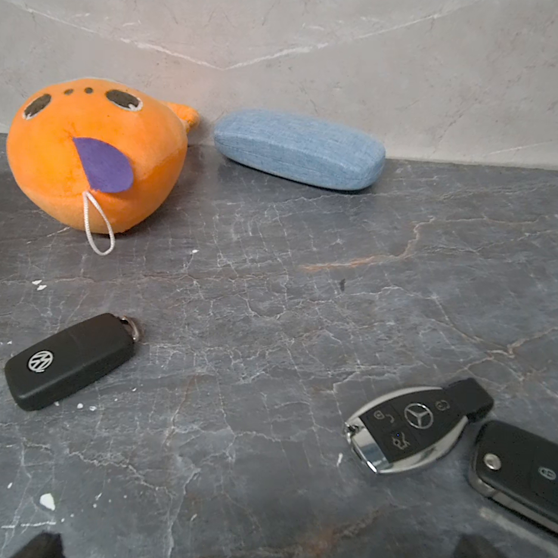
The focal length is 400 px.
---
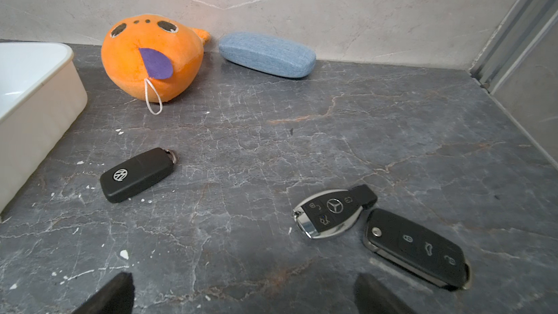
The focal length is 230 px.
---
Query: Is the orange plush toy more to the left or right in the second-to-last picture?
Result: left
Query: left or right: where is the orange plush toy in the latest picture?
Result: left
